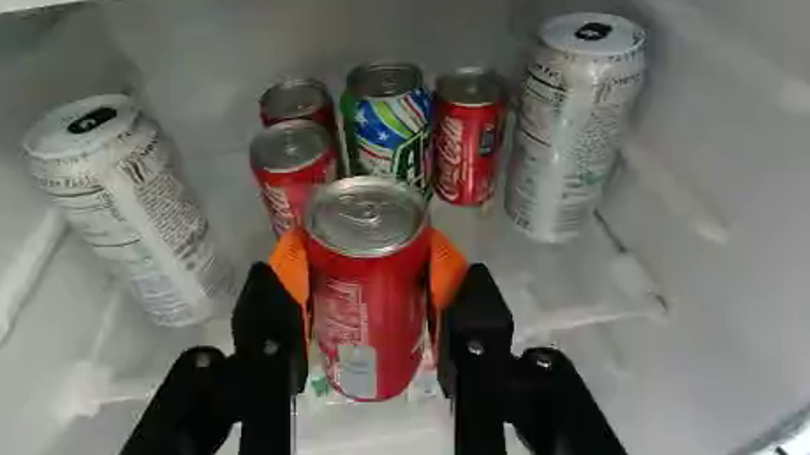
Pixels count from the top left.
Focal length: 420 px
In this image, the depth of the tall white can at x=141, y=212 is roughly 23 centimeters.
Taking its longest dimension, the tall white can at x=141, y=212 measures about 16 centimeters.
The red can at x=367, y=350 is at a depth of 19 centimeters.
